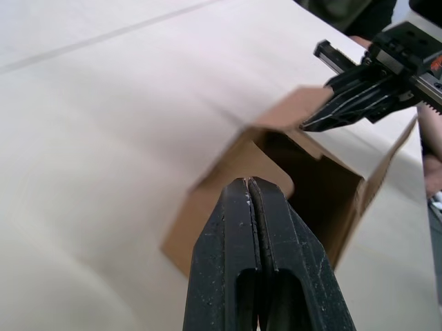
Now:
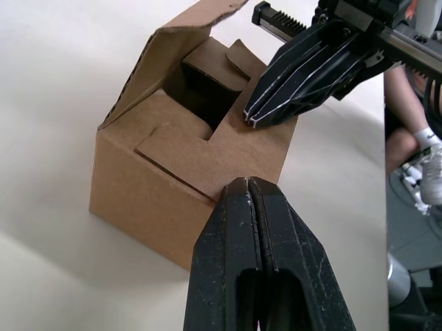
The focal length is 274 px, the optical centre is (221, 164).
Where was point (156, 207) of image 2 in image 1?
hidden
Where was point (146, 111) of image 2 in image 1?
hidden
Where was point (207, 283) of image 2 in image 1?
on the gripper
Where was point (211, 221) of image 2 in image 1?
on the gripper
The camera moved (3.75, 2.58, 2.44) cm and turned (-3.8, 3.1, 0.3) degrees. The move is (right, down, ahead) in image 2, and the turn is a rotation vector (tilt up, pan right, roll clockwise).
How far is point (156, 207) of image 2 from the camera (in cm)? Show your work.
Same point in image 1: hidden, so can't triangulate
Depth: about 10.5 cm
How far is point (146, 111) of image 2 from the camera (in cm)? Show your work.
Same point in image 1: hidden, so can't triangulate
Depth: about 10.5 cm
